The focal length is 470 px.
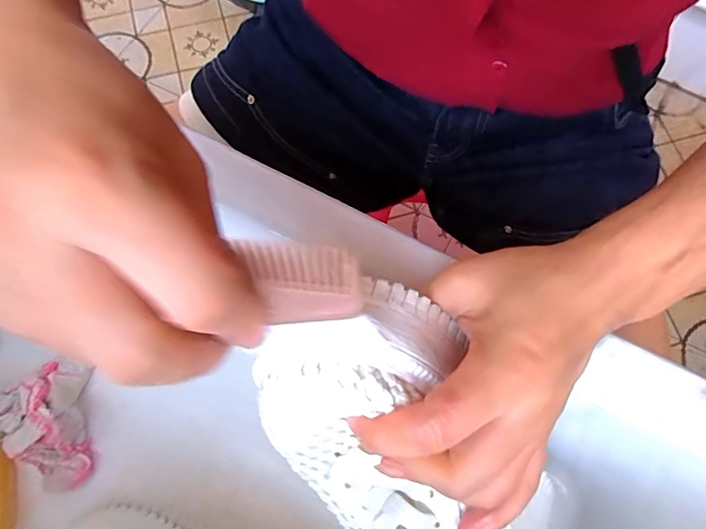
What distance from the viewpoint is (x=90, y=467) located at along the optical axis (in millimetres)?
364

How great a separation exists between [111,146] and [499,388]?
14.7 centimetres

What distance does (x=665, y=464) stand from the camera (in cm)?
26.6

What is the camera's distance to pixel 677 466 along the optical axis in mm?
260

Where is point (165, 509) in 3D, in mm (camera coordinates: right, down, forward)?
(-140, 184, 358)

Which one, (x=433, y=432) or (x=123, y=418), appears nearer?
(x=433, y=432)

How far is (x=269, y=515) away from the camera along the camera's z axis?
36.2 cm

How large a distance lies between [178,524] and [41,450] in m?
0.11

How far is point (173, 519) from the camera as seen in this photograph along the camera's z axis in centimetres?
35.5

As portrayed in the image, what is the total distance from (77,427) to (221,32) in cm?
107.8

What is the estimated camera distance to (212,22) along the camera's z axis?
1.17m

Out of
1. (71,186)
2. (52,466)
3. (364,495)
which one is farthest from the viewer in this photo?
(52,466)

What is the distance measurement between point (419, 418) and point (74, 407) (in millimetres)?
313

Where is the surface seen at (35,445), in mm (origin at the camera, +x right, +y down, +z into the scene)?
(-221, 127, 340)

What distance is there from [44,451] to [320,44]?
1.289ft

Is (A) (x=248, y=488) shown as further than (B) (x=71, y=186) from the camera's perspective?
Yes

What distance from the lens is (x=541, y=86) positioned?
1.040 ft

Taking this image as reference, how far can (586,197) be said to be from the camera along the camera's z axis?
0.39 meters

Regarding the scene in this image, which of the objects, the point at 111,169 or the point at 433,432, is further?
the point at 433,432

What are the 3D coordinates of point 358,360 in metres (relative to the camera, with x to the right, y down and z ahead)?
(0.003, 0.038, 0.183)

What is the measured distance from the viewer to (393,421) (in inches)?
6.90

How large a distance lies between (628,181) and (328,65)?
29.5 centimetres

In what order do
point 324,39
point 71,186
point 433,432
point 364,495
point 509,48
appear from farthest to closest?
point 324,39
point 509,48
point 364,495
point 433,432
point 71,186
